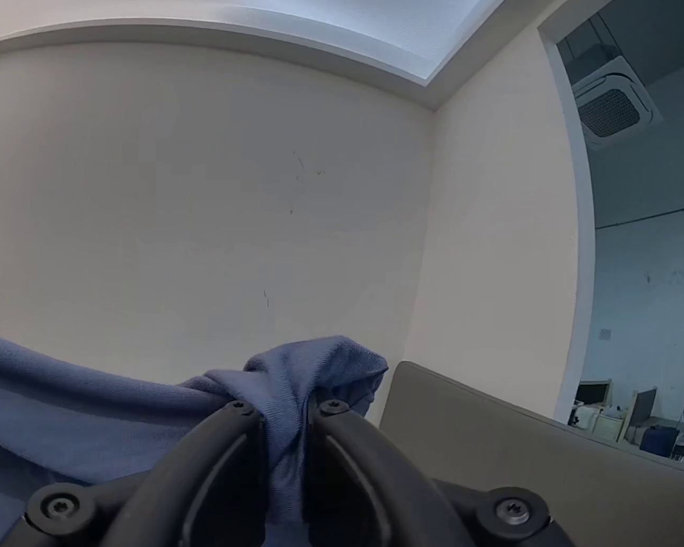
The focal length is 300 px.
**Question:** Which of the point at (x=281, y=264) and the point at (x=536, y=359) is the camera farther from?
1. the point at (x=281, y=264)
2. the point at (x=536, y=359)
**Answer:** 1. the point at (x=281, y=264)

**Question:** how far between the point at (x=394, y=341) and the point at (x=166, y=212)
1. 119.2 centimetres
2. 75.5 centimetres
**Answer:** 1. 119.2 centimetres

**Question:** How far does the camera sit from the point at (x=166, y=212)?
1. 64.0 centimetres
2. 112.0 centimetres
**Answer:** 2. 112.0 centimetres

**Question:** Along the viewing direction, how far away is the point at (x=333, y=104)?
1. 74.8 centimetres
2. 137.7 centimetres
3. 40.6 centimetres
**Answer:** 2. 137.7 centimetres

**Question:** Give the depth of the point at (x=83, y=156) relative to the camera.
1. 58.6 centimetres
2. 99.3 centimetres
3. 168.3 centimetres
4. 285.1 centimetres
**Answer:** 2. 99.3 centimetres

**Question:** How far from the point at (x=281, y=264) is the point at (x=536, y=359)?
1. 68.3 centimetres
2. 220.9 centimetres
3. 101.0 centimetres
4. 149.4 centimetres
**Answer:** 3. 101.0 centimetres

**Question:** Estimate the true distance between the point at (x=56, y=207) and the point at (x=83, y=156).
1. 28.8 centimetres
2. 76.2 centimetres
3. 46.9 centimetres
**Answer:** 1. 28.8 centimetres

